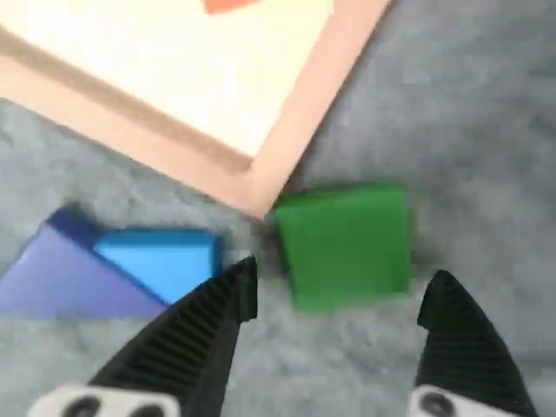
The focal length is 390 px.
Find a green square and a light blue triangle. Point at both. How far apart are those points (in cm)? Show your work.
Green square: at (347, 242), depth ≈ 10.5 cm
Light blue triangle: at (161, 261), depth ≈ 11.4 cm
Difference in the image plane ≈ 5.2 cm
Depth difference = 11.4 - 10.5 = 0.9 cm
Straight-line distance = √(difference in the image plane² + depth difference²) = √(5.2² + 0.9²) = 5.3 cm
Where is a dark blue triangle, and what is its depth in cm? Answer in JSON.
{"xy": [65, 278], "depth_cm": 11.6}
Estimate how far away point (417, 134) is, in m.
0.11
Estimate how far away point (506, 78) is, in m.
0.10
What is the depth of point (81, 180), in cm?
11.3
